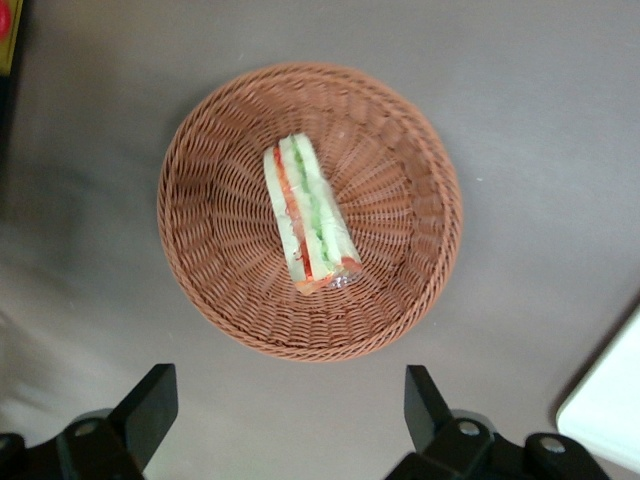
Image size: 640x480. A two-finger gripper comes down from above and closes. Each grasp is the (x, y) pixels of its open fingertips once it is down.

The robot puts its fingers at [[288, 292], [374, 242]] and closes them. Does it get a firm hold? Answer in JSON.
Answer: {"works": true}

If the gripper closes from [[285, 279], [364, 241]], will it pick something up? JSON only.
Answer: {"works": true}

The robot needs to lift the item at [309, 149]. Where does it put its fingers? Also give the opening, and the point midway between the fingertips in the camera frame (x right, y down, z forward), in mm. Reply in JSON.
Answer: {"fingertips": [[271, 264], [358, 221]], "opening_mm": 84, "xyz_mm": [-8, -1, 322]}

